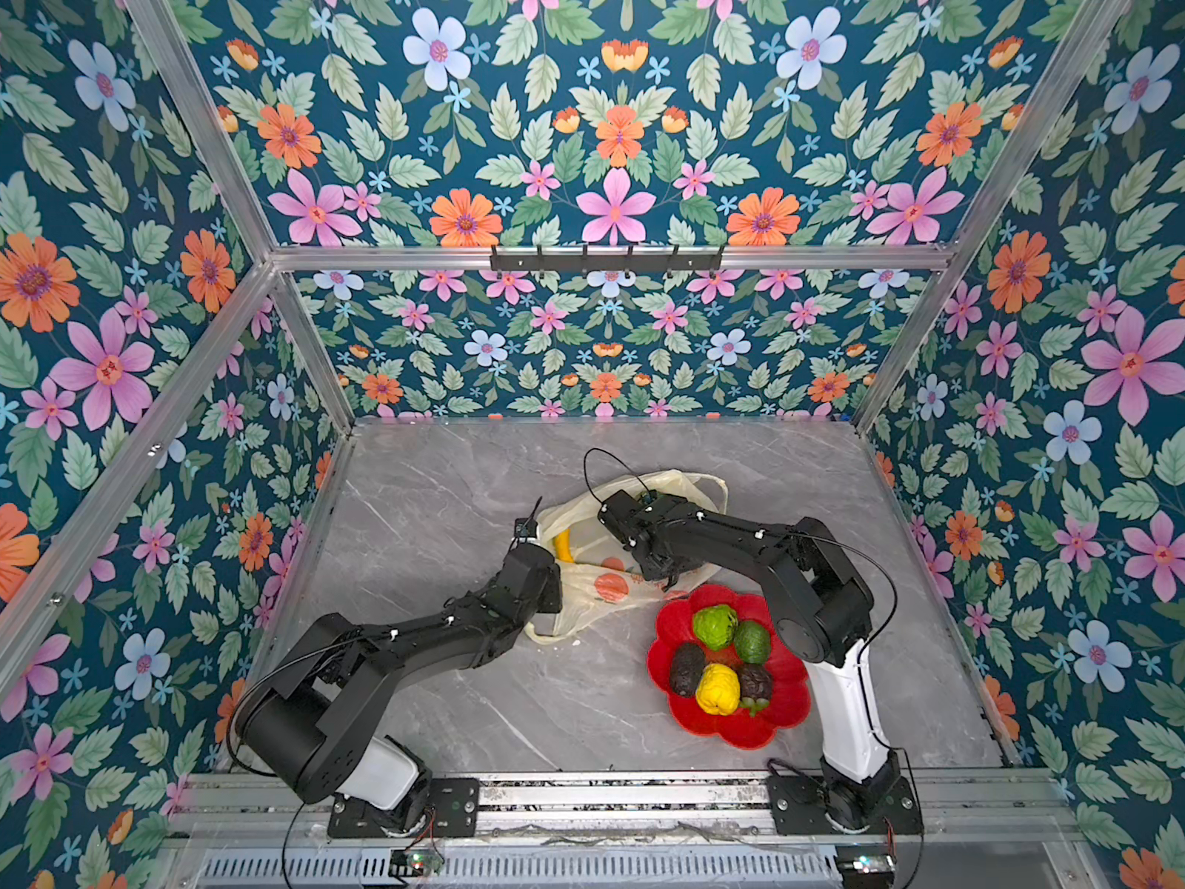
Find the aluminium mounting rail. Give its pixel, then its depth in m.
(201, 805), 0.768 m
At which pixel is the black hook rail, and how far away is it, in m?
(583, 264), 0.926 m
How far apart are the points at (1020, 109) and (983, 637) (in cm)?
82.0
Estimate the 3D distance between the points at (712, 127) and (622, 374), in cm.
48.9
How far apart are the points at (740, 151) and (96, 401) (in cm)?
92.9
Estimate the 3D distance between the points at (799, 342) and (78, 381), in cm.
115.2
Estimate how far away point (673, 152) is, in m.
0.831
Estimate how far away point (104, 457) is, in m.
0.654
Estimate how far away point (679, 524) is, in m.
0.699
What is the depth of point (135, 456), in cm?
65.4
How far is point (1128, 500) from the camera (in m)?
0.678
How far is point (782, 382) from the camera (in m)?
1.198
